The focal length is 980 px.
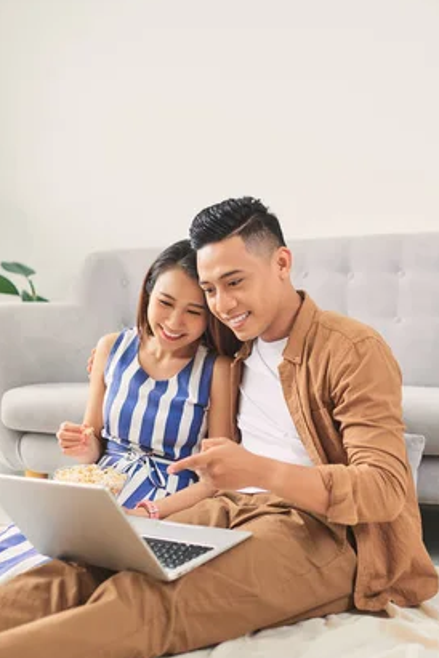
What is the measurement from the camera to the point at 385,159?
11.5ft

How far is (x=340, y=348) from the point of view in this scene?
1.72 meters

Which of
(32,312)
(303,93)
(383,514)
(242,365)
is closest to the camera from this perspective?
(383,514)

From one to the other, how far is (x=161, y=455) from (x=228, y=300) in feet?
1.62

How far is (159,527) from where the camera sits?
169cm

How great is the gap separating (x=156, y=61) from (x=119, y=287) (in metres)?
1.11

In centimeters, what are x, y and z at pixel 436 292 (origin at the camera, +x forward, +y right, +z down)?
(293, 65, -11)

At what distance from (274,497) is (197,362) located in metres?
0.39

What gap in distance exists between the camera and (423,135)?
136 inches

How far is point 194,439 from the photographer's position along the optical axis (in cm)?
204

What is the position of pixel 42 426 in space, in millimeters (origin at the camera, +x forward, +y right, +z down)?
(2781, -503, 278)

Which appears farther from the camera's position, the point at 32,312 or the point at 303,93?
the point at 303,93

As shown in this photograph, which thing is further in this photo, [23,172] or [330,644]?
[23,172]

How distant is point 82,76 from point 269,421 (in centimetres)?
256

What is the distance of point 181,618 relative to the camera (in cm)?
152

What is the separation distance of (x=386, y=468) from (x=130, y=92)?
2691 mm

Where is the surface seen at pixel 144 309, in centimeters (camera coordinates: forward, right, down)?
(212, -16, -4)

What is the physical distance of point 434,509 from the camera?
3163 mm

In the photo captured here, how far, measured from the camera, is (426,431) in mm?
2303

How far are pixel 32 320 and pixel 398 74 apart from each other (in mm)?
1563

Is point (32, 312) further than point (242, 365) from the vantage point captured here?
Yes

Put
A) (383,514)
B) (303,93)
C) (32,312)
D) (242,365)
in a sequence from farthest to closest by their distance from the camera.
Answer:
(303,93) → (32,312) → (242,365) → (383,514)

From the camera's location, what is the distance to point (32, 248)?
4.14 meters
